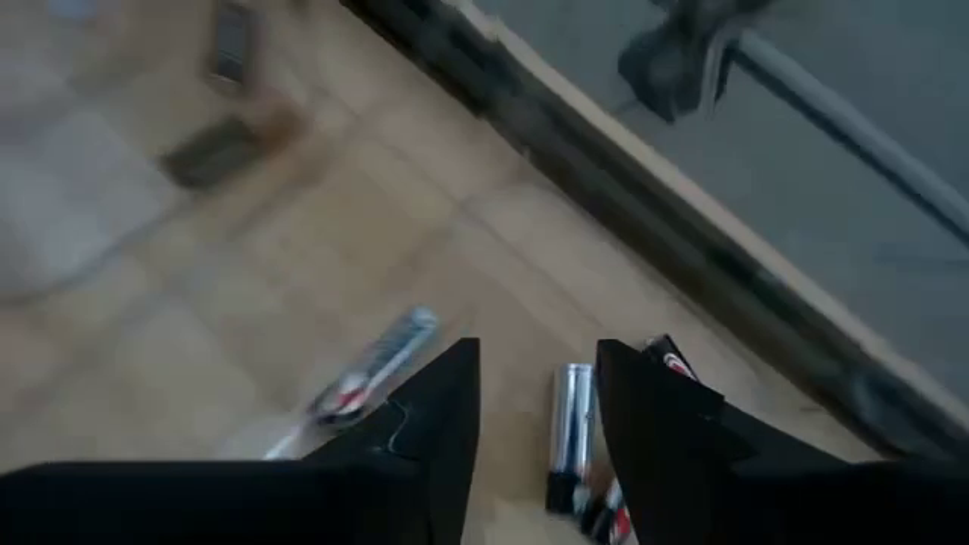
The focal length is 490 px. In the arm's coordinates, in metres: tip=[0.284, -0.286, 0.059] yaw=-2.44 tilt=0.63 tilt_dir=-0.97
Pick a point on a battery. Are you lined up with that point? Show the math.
Battery: at (573, 414)
Spot straight below the gripper: (502, 379)
Error right in the picture ≈ 0.024 m
Error up in the picture ≈ -0.013 m
Picture right, in the arm's axes = (cos(yaw), sin(yaw)) = (cos(-2.44), sin(-2.44)) = (-0.764, -0.645)
Picture up, in the arm's axes = (-sin(yaw), cos(yaw)) = (0.645, -0.764)
Move = error right * picture right + error up * picture up = 0.024 * (-0.764, -0.645) + (-0.013) * (0.645, -0.764) = (-0.027, -0.006) m
New position = tip + move = (0.284, -0.286) + (-0.027, -0.006) = (0.257, -0.292) m
Distance to move = sqrt((-0.027)^2 + (-0.006)^2) = 0.028 m
Lined up (within 0.02 m)? 0.028 >= 0.02, so no
